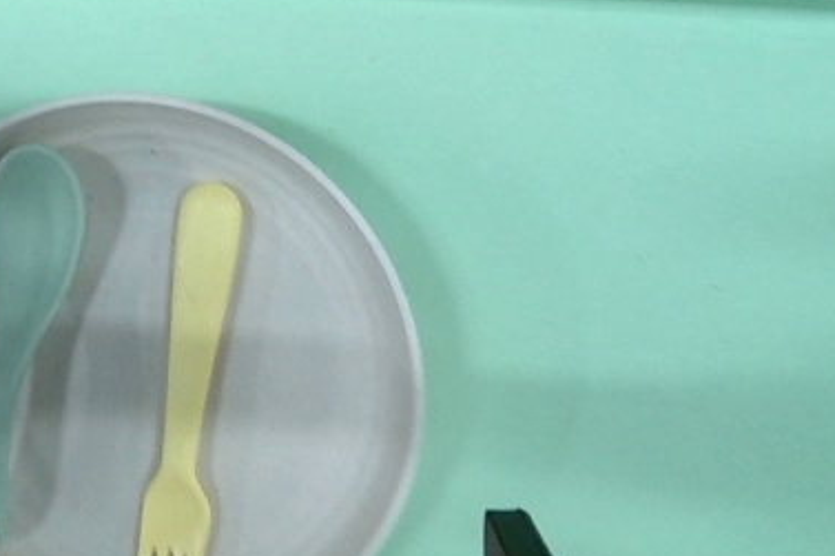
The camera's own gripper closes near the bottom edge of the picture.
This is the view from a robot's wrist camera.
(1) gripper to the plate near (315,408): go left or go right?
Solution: right
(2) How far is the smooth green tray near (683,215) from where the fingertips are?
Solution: 0.191 meters
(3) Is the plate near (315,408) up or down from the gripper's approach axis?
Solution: down
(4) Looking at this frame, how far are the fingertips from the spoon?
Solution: 0.165 meters
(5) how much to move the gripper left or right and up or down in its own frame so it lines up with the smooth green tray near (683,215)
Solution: 0.139 meters to the right, 0.047 meters up
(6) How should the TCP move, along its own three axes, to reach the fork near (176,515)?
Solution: 0.032 meters to the left, 0.065 meters down, 0.142 meters forward
